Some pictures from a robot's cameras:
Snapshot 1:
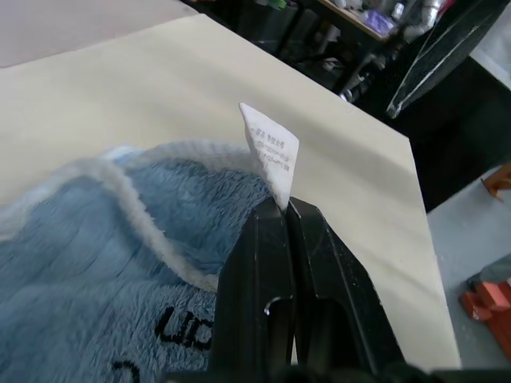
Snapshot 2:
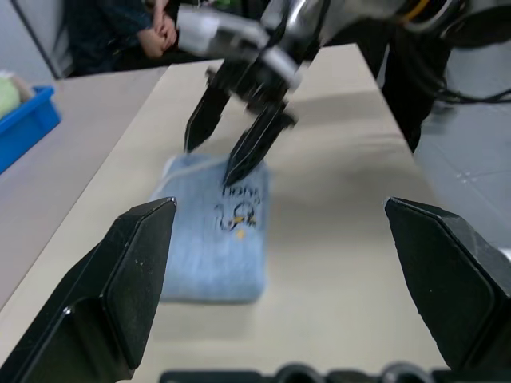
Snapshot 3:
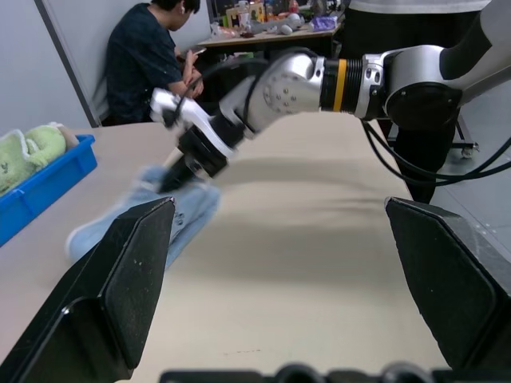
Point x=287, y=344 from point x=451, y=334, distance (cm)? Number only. 20
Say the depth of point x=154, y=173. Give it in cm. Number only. 42
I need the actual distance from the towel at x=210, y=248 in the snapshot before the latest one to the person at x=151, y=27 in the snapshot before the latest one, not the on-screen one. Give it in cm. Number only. 96
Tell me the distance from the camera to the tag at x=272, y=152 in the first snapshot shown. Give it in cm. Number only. 9
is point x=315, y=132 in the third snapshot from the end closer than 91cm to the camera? Yes
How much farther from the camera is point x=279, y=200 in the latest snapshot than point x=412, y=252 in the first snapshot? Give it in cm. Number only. 9
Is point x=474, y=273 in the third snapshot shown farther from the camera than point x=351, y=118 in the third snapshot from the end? No
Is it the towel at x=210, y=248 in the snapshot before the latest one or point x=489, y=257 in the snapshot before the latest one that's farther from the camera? towel at x=210, y=248 in the snapshot before the latest one
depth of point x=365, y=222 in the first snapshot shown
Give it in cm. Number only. 32
